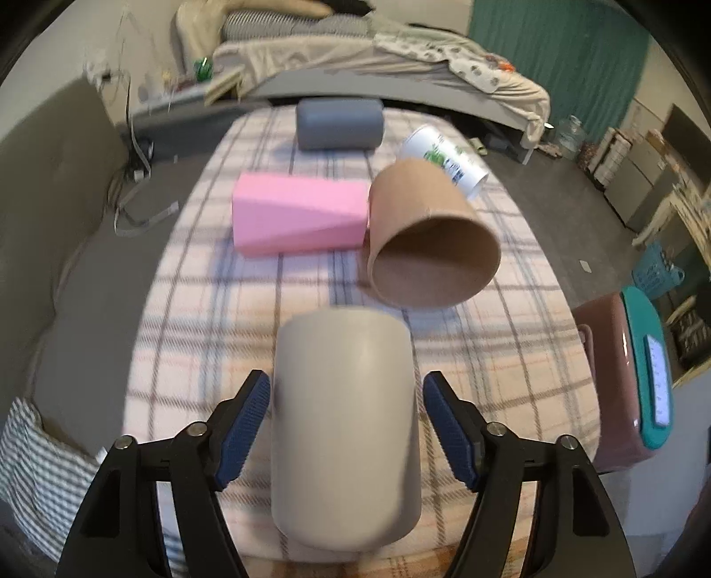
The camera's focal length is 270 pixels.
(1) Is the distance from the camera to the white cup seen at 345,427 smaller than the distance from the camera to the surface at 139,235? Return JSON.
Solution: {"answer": true}
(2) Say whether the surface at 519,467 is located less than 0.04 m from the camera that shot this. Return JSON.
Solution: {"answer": false}
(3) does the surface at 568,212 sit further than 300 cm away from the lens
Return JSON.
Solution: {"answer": false}
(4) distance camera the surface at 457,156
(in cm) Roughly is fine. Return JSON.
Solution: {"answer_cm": 22}
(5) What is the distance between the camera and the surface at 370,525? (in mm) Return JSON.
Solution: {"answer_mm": 76}
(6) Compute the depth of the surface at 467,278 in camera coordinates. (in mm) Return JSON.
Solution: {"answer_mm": 188}
